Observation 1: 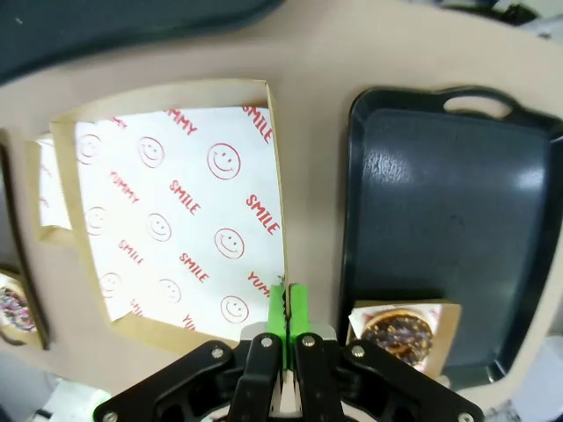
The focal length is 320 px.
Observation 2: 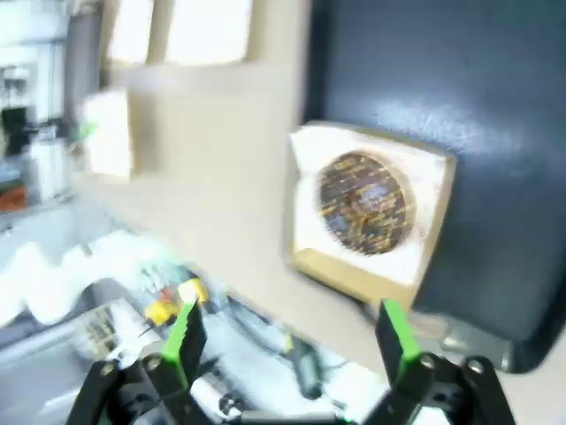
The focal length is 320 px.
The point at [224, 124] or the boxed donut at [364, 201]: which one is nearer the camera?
the boxed donut at [364, 201]
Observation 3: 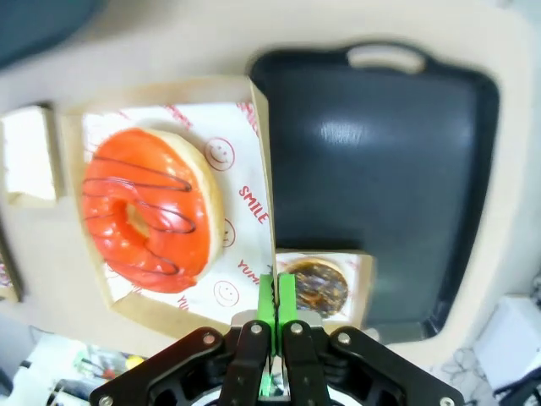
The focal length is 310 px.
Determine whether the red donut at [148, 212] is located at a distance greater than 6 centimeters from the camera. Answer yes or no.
yes
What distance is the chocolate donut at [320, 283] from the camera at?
35.9 centimeters
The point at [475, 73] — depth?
26.1 centimeters
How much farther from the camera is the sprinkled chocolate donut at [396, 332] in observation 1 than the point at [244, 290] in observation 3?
15.7 centimeters
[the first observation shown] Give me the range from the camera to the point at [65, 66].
30.8 centimeters
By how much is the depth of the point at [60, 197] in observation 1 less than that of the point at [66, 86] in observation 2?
29.9 centimeters
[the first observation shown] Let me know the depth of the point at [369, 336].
33.5 centimeters
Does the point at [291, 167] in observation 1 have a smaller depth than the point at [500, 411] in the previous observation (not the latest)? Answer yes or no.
no
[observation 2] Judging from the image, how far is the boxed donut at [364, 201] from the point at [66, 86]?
82.8 centimeters
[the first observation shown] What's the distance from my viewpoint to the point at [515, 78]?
27.2 centimeters
